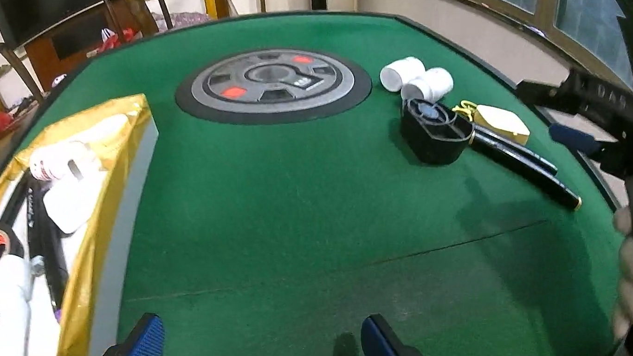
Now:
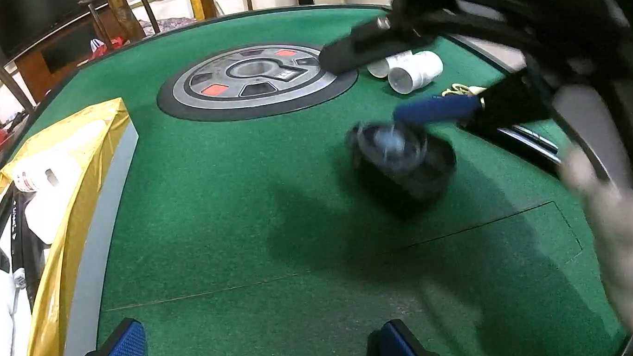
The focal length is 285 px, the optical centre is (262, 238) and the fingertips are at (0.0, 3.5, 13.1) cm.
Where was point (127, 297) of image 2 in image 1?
[149, 289]
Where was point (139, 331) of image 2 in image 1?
[159, 327]
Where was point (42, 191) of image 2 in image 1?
[62, 181]
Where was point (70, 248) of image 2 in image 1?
[98, 238]
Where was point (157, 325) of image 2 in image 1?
[179, 316]
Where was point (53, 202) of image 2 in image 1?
[75, 192]
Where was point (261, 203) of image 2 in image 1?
[278, 207]
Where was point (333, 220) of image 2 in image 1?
[345, 227]
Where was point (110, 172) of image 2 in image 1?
[134, 168]
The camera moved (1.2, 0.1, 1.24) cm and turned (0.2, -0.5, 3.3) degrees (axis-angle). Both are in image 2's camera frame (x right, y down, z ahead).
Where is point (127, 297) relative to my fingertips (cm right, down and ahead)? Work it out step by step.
In image 1: (149, 289)
Lens distortion: too large to triangulate
Estimated depth: about 13.9 cm
Right of the camera: about -7.2 cm
Down from the camera: about 3.2 cm
Offset = (right, down, depth) - fingertips = (-7.2, 3.2, 13.9) - (0.0, 3.5, 13.1) = (-7.2, -0.3, 0.8) cm
Between the fingers? no
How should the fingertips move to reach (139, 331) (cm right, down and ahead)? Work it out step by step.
In image 1: (159, 327)
Lens distortion: too large to triangulate
Estimated depth: about 11.4 cm
Right of the camera: about -5.4 cm
Down from the camera: about 4.1 cm
Offset = (right, down, depth) - fingertips = (-5.4, 4.1, 11.4) - (0.0, 3.5, 13.1) = (-5.4, 0.6, -1.7) cm
Between the fingers? no
